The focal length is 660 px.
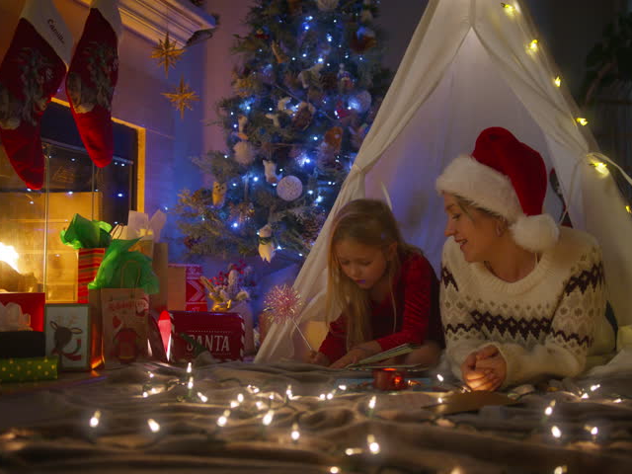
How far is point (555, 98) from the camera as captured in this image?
2.37 metres

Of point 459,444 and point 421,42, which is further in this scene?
point 421,42

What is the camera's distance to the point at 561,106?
92.4 inches

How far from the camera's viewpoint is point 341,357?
2.36 metres

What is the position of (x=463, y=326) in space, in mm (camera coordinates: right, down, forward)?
(466, 282, 2095)

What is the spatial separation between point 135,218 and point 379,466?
2043 mm

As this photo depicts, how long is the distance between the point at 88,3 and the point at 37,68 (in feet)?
2.84

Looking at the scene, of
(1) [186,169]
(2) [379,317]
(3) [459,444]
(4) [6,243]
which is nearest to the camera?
(3) [459,444]

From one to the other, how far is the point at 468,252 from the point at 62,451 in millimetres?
1268

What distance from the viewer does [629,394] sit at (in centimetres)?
182

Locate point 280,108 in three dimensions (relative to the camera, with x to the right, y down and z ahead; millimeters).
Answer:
(-187, -687, 3530)

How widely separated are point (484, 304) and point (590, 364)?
1.43 ft

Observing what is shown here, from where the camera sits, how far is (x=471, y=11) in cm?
251

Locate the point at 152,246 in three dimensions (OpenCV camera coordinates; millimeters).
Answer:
(-705, 40, 2853)

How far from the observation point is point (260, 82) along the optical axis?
361cm

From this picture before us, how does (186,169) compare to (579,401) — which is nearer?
(579,401)

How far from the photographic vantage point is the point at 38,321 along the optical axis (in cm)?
243

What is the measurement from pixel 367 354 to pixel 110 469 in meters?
1.23

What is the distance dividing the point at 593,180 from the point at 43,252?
2.44 m

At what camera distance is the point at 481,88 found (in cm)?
295

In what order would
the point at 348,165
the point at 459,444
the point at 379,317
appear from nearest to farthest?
1. the point at 459,444
2. the point at 379,317
3. the point at 348,165

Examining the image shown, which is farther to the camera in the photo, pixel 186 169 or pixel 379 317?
pixel 186 169

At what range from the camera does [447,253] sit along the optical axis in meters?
2.17
